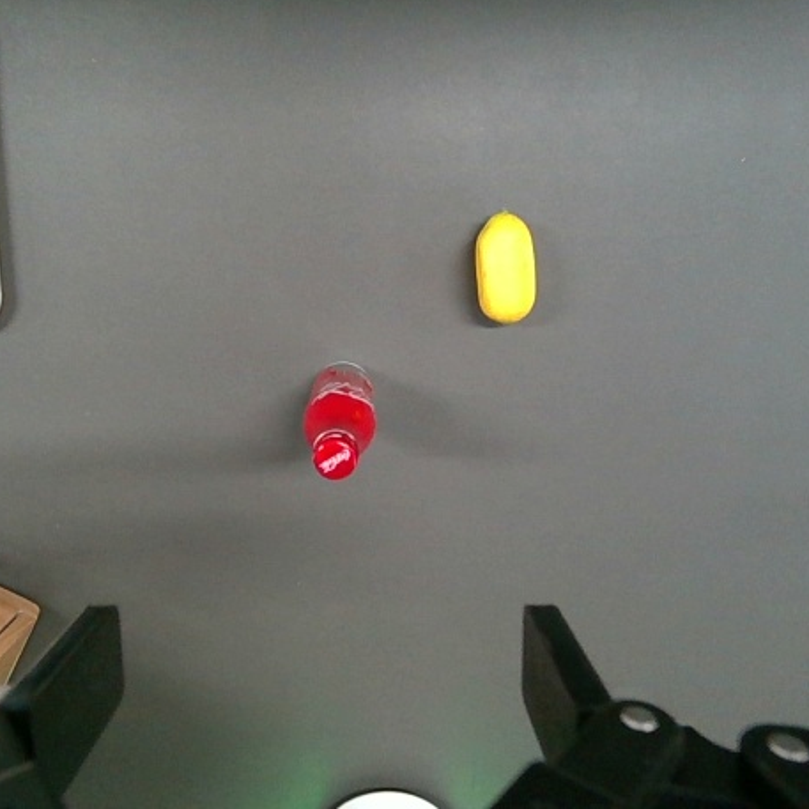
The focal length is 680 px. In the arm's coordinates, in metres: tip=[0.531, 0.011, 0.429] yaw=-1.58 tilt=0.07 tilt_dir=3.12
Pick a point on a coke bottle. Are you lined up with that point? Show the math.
Coke bottle: at (337, 425)
Going straight down, the gripper lands at: (347, 345)
Error right in the picture: about -0.006 m
Error up in the picture: about -0.034 m
Picture right, in the arm's axes = (cos(yaw), sin(yaw)) = (cos(-1.58), sin(-1.58)) = (-0.009, -1.000)
Picture up, in the arm's axes = (-sin(yaw), cos(yaw)) = (1.000, -0.009)
Move = error right * picture right + error up * picture up = -0.006 * (-0.009, -1.000) + (-0.034) * (1.000, -0.009) = (-0.034, 0.006) m
Target = tip + move = (0.531, 0.011) + (-0.034, 0.006) = (0.497, 0.017) m
Distance to move = sqrt((-0.034)^2 + 0.006^2) = 0.035 m
Lined up (within 0.02 m)? 0.035 >= 0.02, so no
